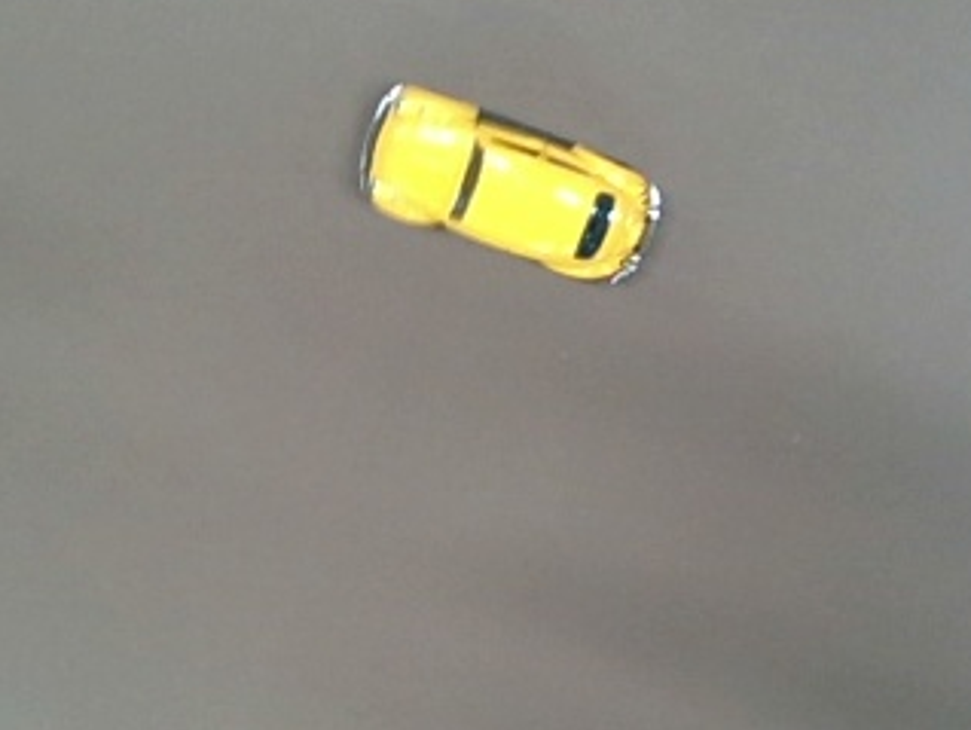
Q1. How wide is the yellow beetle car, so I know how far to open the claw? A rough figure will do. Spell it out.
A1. four centimetres

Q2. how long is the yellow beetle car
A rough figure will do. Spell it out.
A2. eleven centimetres

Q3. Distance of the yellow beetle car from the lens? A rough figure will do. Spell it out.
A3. forty-two centimetres

